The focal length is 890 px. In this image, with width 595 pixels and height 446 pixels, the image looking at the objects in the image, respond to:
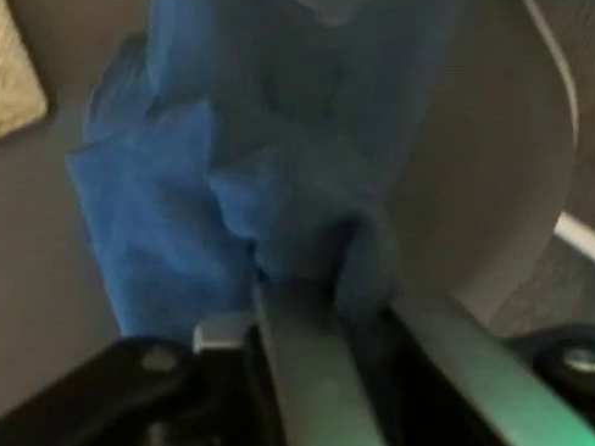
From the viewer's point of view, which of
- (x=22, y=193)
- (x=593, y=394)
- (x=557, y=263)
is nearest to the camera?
(x=593, y=394)

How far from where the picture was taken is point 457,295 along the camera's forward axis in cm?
61.5

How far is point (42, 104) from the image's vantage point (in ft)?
1.667

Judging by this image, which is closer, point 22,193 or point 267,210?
point 267,210

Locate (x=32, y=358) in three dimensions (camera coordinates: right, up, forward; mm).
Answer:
(-169, -88, 559)

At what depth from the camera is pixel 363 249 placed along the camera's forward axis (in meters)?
0.139

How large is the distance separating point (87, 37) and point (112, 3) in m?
0.026

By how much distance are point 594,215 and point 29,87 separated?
1.150 meters

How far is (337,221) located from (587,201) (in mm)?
1403

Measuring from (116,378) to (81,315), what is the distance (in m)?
0.462

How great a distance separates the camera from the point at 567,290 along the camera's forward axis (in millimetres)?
1429

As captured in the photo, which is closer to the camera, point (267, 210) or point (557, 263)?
point (267, 210)

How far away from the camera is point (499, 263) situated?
24.30 inches

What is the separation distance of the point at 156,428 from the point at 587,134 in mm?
1415

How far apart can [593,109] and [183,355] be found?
1.402 metres

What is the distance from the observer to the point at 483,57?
0.565 meters

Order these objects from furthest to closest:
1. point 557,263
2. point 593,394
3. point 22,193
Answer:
point 557,263
point 22,193
point 593,394

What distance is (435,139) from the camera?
1.893 ft

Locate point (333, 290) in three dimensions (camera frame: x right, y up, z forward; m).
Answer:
(0.005, -0.010, 0.139)

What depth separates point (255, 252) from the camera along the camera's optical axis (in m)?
0.144

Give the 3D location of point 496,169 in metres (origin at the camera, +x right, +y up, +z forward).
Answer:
(0.122, 0.034, 0.590)

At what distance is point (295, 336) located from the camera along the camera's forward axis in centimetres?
12.4
